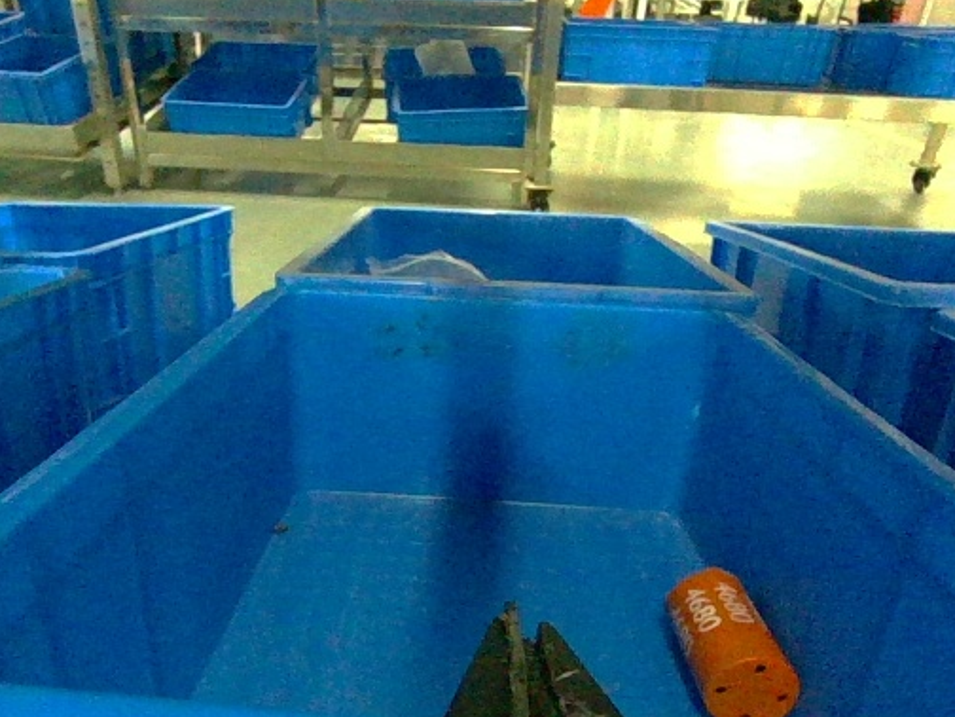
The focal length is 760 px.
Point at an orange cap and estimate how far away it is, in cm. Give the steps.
Location: (734, 645)
Edges: (691, 670), (771, 630)
Apparent span = √((771 - 691)² + (670 - 630)²) = 89 px
True span ≈ 4.3 cm
Depth = focal length × true span / apparent span = 760 × 4.3 / 89 = 36.7 cm
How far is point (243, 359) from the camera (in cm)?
43.0
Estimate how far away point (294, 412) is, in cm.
55.1
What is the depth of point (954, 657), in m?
0.252
